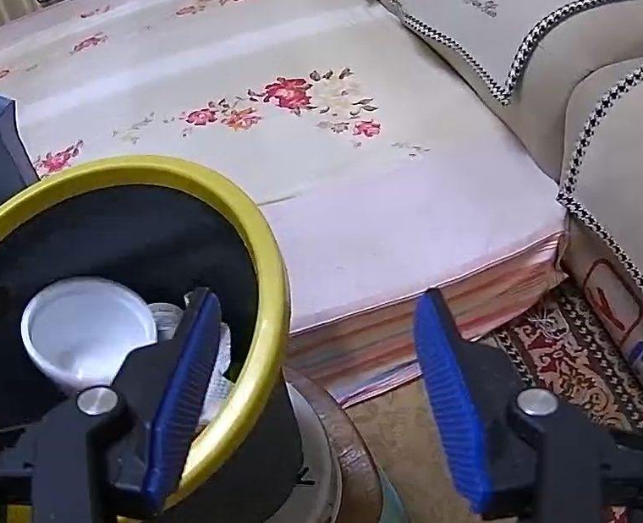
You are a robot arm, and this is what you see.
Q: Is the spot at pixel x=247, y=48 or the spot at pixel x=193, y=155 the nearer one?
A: The spot at pixel x=193, y=155.
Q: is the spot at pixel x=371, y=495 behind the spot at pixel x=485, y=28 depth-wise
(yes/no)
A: No.
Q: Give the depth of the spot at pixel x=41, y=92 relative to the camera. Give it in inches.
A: 53.9 inches.
